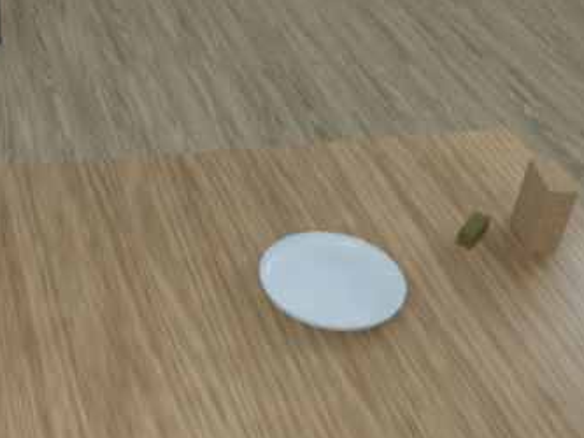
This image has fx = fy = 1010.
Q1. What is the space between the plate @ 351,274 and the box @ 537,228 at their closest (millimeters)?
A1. 183

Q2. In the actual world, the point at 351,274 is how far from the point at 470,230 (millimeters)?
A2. 166

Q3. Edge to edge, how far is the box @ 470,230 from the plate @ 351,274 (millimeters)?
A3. 110

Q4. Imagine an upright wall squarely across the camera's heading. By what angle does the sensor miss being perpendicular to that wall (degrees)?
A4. 54

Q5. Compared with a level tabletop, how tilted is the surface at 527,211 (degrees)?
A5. 90

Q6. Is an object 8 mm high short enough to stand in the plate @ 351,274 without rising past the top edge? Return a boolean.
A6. true

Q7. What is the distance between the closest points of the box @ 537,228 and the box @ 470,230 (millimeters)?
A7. 38

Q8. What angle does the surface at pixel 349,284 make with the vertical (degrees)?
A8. 90

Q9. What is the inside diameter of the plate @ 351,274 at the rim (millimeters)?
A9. 156

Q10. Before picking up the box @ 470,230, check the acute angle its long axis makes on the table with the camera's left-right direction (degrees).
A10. 60

